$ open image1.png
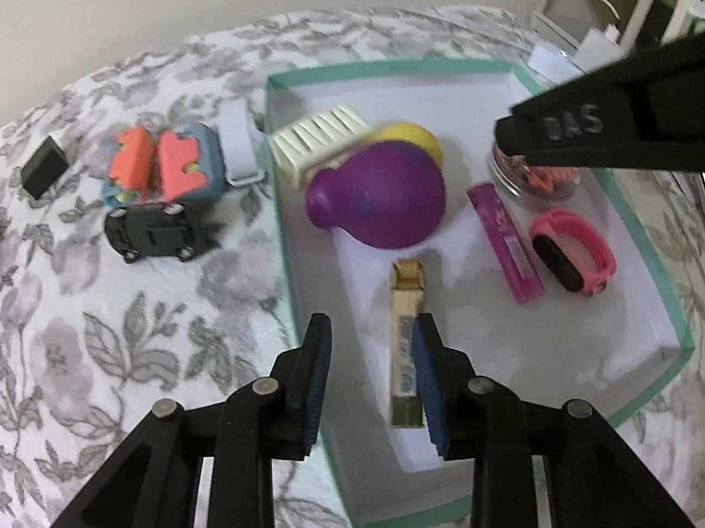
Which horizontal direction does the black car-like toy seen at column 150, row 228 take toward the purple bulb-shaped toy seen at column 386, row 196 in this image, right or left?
right
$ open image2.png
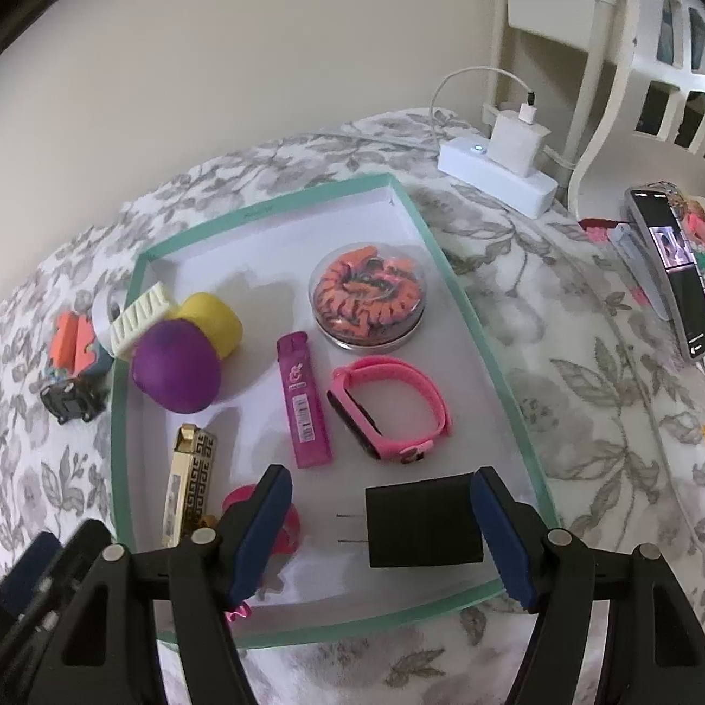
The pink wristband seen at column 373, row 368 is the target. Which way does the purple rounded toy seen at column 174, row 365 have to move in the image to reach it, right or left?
right
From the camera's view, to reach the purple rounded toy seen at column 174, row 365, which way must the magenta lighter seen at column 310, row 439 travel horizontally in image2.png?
left
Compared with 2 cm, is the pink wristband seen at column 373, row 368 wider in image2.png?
yes
